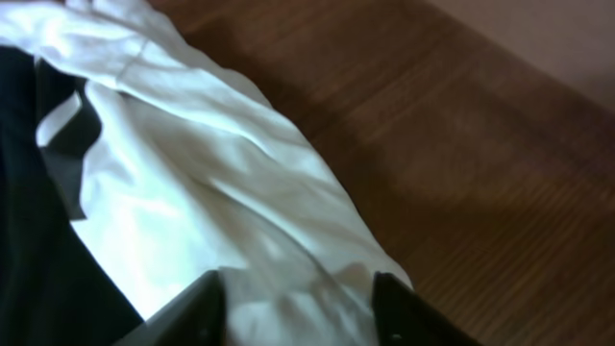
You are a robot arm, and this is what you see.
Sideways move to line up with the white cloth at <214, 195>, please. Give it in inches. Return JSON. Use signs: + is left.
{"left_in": 1.2}
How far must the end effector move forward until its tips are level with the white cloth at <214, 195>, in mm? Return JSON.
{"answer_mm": 25}
